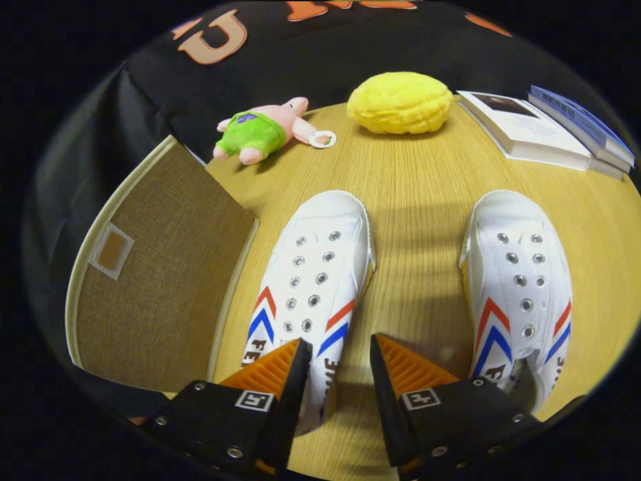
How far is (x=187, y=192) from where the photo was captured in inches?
7.51

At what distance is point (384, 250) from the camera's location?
0.598 feet

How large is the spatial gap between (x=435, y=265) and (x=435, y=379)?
10.6 centimetres

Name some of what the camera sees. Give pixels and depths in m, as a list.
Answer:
- pink plush toy (263,130): 0.348 m
- yellow cushion (400,102): 0.214 m
- brown fabric box (163,267): 0.161 m

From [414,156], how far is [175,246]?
289 millimetres

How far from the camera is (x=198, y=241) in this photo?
0.670 ft

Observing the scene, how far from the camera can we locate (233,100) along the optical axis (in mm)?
622

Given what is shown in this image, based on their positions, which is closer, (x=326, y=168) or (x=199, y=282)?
(x=199, y=282)

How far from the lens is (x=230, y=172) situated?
46.4 centimetres

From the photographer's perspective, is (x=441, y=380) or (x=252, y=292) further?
(x=252, y=292)

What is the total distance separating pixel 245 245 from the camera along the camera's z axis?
263 millimetres

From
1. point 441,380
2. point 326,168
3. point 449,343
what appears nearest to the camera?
point 441,380

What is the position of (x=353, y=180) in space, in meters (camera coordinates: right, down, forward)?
(0.040, -0.085, 0.261)

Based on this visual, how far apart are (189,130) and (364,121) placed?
92.5 cm

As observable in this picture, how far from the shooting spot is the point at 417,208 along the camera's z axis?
0.634 feet

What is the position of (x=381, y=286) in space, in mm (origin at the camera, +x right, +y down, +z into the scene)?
(48, 42, 166)

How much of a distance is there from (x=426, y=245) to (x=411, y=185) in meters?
0.087

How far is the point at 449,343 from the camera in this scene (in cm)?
11.7
